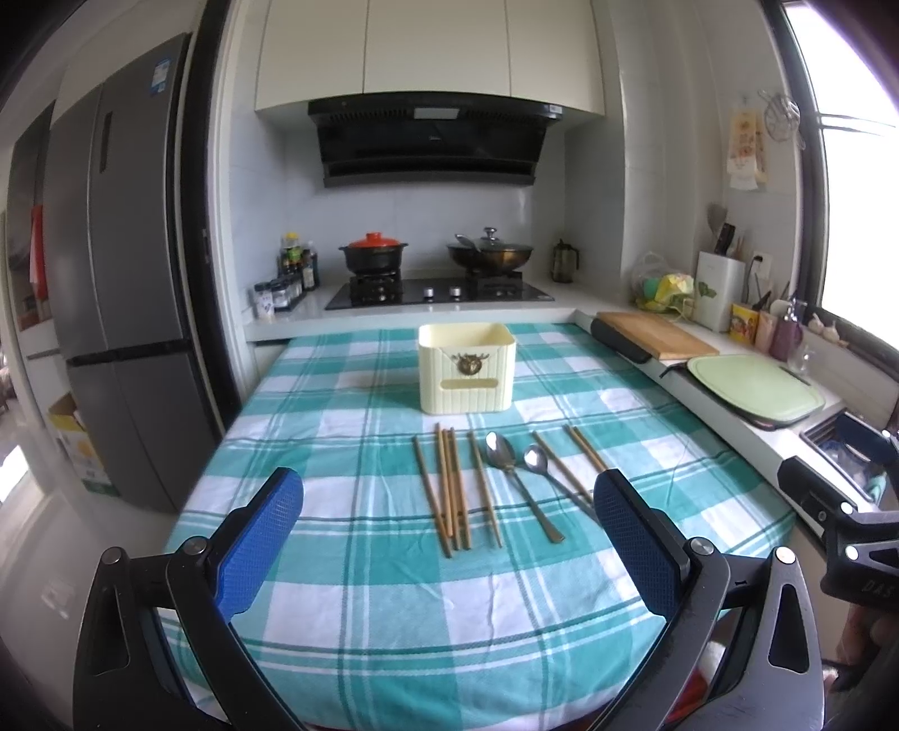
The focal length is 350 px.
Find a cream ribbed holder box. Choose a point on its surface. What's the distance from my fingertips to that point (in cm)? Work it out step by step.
Where the fingertips would meet: pixel (446, 462), depth: about 13.1 cm
Cream ribbed holder box: pixel (466, 361), depth: about 55.9 cm
Forward = object depth - fingertip depth = 55.9 - 13.1 = 42.8 cm
Right of the fingertips: about 3.2 cm
Down from the fingertips: about -5.2 cm
Total distance = sqrt(forward^2 + right^2 + down^2) = sqrt(42.8^2 + 3.2^2 + (-5.2)^2) = 43.2 cm
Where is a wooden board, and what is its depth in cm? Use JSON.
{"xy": [647, 331], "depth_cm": 77.6}
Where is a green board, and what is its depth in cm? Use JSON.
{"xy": [735, 371], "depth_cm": 57.1}
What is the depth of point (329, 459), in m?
0.49
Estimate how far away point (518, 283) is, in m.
1.22
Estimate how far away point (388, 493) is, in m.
0.43
